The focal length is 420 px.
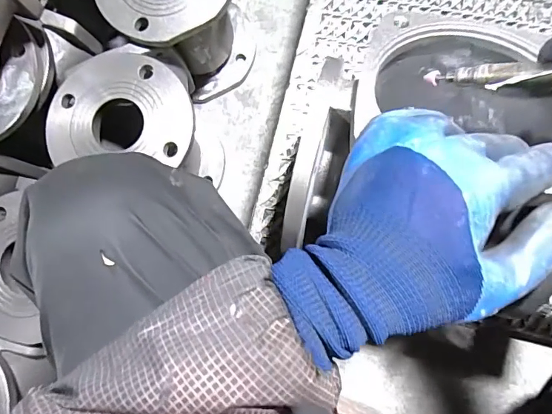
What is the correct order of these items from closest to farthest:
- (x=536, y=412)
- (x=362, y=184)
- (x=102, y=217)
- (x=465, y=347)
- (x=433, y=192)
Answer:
(x=433, y=192), (x=362, y=184), (x=102, y=217), (x=536, y=412), (x=465, y=347)

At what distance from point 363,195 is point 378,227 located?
21 millimetres

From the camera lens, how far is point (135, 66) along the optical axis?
50.2 cm

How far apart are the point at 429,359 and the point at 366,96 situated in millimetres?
481

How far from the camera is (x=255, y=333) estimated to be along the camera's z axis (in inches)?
7.11

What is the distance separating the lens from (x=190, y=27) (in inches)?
20.22

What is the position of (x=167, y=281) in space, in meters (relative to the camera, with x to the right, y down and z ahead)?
(-0.067, 0.046, 0.254)

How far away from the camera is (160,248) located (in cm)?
25.6

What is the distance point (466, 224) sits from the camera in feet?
0.620

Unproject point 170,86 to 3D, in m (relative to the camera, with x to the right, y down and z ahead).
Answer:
(-0.126, -0.143, 0.505)

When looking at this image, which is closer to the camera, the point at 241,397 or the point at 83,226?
the point at 241,397

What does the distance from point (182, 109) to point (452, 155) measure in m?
0.367

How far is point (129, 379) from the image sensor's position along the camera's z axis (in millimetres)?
187

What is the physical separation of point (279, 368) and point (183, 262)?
11.0 centimetres

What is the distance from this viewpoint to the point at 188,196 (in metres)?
0.287

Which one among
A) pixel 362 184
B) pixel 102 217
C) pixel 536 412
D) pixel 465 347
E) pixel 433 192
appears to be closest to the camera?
pixel 433 192

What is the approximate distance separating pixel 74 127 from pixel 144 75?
10.5 cm

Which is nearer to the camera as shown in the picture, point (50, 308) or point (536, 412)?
point (50, 308)

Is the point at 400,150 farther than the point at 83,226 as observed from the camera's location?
No

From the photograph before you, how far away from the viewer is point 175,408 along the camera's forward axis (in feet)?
0.584

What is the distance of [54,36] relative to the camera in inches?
21.87

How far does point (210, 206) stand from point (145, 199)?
0.053 meters

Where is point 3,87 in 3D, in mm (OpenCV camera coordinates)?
(-325, -141, 502)
